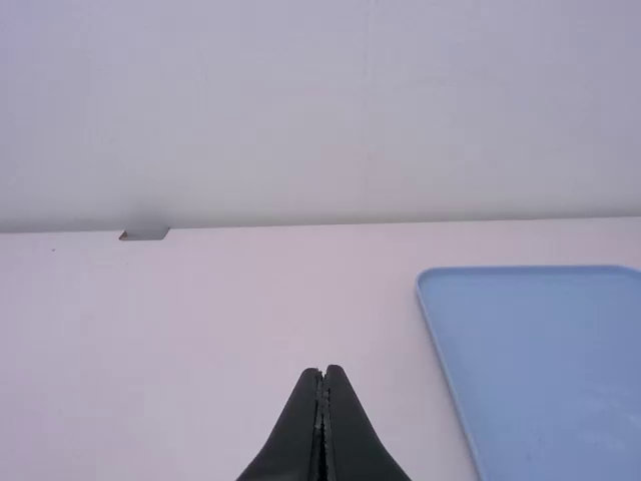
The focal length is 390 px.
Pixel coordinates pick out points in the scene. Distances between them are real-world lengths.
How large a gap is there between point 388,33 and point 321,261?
11.45 inches

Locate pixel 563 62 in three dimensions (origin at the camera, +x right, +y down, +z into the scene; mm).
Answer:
(309, -234, 497)

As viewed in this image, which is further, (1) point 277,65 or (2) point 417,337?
(1) point 277,65

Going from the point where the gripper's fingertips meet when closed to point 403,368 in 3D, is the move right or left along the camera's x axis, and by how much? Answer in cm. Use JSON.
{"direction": "right", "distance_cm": 7.1}

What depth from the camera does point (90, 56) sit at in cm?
48.4

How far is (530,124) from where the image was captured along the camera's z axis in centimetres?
53.6

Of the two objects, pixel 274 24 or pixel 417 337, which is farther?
pixel 274 24

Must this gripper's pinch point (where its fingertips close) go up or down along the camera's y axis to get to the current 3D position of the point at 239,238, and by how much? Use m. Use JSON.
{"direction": "up", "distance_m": 0.043}

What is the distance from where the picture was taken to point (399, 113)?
20.71 inches

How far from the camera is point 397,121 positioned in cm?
53.1

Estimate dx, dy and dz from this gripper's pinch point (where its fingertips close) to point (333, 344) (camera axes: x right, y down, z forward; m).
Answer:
(0.010, 0.058, 0.275)

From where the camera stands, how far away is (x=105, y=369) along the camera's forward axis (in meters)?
0.350

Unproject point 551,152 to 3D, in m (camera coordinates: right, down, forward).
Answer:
(0.328, -0.132, 0.556)

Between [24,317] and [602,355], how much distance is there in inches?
22.46

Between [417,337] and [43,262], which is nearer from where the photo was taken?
[417,337]

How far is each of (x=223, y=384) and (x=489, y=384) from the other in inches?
8.77

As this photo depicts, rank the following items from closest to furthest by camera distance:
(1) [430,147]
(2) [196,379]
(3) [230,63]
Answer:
(2) [196,379] → (3) [230,63] → (1) [430,147]

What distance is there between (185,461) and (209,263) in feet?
0.846

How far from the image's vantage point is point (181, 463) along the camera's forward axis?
0.275 m

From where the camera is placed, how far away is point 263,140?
1.775ft

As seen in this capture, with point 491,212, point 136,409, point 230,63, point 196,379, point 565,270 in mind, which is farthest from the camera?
point 491,212

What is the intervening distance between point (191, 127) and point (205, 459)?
1.352 ft

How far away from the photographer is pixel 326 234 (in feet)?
1.798

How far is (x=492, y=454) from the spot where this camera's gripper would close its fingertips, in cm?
24.2

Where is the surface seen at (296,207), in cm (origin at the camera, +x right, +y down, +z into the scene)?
(-3.7, -5.6, 59.1)

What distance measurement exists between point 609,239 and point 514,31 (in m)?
0.299

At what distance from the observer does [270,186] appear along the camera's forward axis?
574 millimetres
